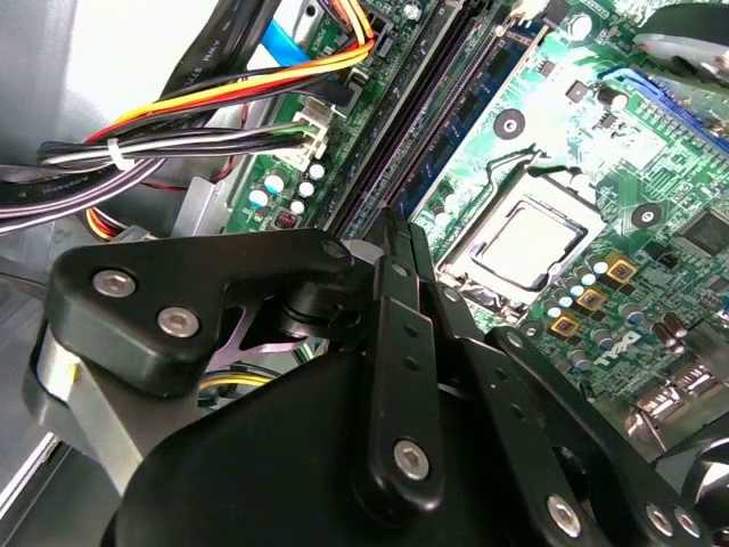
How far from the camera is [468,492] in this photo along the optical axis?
71 millimetres

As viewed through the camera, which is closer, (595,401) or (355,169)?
(355,169)

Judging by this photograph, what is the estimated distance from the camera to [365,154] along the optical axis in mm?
169

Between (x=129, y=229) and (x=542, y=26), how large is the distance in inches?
6.86

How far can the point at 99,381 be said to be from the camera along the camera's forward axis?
68 mm

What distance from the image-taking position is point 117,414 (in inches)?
2.58

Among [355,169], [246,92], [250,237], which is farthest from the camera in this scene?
[355,169]

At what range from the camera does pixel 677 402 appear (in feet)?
0.793

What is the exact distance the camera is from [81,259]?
0.073 meters

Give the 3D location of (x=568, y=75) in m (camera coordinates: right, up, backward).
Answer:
(0.076, 0.072, -0.165)

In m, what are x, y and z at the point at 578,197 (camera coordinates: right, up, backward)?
(0.089, 0.030, -0.186)

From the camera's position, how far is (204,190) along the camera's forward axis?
201 millimetres

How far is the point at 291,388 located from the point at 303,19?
0.463 ft

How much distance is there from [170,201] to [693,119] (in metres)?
0.218

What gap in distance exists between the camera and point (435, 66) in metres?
0.159

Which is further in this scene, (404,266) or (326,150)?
(326,150)

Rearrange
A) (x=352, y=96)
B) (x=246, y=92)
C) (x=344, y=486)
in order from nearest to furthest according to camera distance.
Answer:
(x=344, y=486) < (x=246, y=92) < (x=352, y=96)

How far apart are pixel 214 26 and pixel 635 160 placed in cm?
16.3

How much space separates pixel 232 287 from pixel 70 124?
0.549ft

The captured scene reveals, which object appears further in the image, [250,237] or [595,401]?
[595,401]

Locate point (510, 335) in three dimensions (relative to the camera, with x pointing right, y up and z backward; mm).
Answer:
(40, -18, -123)

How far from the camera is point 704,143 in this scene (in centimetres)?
17.6

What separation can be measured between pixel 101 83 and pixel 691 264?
0.273 meters
